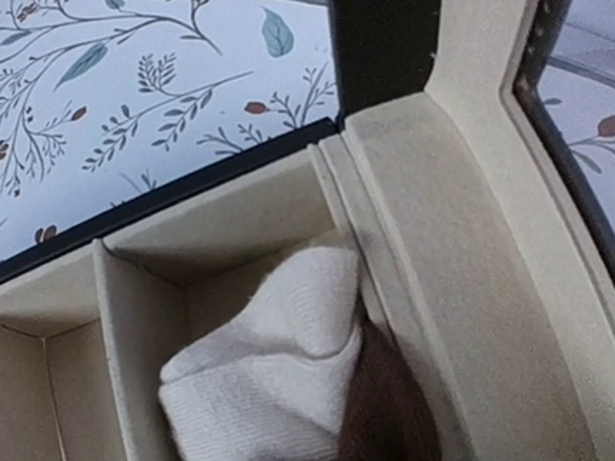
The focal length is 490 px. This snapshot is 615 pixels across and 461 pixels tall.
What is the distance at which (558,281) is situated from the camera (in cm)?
7.4

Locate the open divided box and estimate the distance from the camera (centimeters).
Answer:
(26, 323), 14.0 centimeters

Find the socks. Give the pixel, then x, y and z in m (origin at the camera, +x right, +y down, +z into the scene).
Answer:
(267, 366), at (-0.007, 0.025, 0.089)

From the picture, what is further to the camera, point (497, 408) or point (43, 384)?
point (43, 384)

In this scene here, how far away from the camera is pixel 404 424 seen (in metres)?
0.08

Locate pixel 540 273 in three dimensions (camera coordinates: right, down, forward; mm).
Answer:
(42, 7, 80)

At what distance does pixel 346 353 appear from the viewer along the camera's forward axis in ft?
0.28

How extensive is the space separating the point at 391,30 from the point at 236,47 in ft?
0.40

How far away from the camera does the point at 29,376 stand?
13.9 cm

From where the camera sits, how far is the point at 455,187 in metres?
0.09

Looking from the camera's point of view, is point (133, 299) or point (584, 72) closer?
point (133, 299)

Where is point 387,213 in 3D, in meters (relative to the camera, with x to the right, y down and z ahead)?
(0.016, -0.003, 0.095)

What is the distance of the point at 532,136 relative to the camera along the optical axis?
0.243 feet

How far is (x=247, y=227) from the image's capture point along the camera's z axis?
0.13m

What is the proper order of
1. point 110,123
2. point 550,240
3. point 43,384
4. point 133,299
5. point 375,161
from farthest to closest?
point 110,123 → point 43,384 → point 133,299 → point 375,161 → point 550,240

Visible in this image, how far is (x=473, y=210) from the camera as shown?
91mm

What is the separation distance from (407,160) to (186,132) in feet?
0.36

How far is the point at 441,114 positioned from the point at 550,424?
0.214 ft

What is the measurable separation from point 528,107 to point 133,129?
15.8 cm
